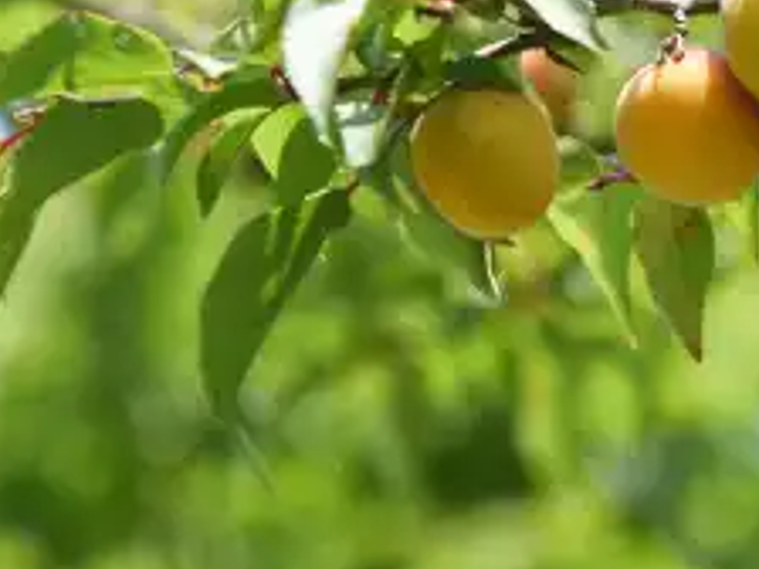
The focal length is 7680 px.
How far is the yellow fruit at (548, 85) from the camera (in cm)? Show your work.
Edge pixels: (521, 52), (571, 127)
True size ≈ 2.5 cm
Apparent size = sqrt((571 - 521)^2 + (127 - 52)^2) = 90 px
Distance from the camera = focal length * true size / apparent size = 7680 * 2.5 / 90 = 213.3 cm
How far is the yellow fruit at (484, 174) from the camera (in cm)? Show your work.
Edge pixels: (484, 88), (484, 240)
True size ≈ 3.8 cm
Apparent size = 240 - 88 = 152 px
Distance from the camera = focal length * true size / apparent size = 7680 * 3.8 / 152 = 192.0 cm
